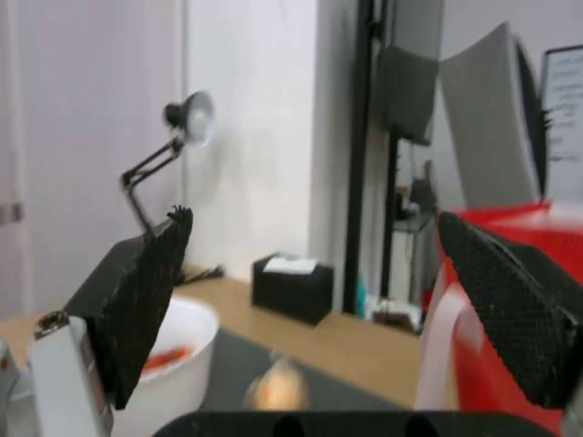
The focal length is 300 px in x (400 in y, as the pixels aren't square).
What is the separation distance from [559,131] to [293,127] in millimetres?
2386

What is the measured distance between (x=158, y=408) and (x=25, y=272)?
33.28 inches

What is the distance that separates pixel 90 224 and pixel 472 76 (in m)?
1.710

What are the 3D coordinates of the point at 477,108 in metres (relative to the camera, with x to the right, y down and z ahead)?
(0.867, -0.390, 1.403)

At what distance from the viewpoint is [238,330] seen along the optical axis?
713 millimetres

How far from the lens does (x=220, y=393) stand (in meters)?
0.516

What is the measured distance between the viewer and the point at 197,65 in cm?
103.5

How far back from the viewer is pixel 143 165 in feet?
3.120

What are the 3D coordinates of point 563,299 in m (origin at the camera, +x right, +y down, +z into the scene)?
(0.067, 0.015, 0.074)

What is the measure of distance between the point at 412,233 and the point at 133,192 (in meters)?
1.479

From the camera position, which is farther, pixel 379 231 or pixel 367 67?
pixel 379 231

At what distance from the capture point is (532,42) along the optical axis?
2.365 meters

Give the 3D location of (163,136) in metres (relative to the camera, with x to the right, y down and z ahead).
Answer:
(-0.497, -0.235, 1.130)

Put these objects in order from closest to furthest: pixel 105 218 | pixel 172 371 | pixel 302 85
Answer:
pixel 172 371, pixel 302 85, pixel 105 218

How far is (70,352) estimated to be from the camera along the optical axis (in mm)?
65

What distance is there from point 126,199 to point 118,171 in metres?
0.087

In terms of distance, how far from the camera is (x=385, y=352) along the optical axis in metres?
0.668

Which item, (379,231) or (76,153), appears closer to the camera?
(76,153)

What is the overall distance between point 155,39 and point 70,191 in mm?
508

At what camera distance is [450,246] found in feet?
0.388

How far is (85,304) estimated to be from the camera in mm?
76

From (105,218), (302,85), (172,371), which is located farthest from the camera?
(105,218)

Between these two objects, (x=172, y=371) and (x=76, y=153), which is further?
(x=76, y=153)
